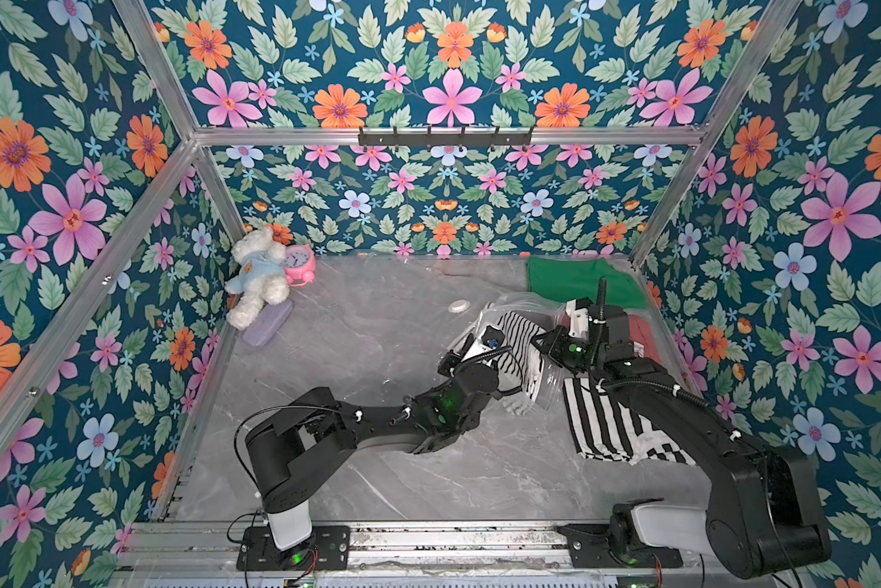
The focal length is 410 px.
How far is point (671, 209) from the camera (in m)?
1.094
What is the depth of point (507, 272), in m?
1.192
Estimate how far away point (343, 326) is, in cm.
107.5
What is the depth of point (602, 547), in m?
0.744
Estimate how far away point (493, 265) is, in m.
1.222
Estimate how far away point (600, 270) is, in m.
1.171
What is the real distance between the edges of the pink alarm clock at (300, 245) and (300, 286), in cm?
13.2
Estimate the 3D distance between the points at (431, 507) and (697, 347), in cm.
75.9
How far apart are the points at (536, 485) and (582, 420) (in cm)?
18.2
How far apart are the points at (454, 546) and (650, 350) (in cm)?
64.6
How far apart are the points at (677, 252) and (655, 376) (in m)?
0.630
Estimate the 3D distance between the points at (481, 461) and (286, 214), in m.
0.826
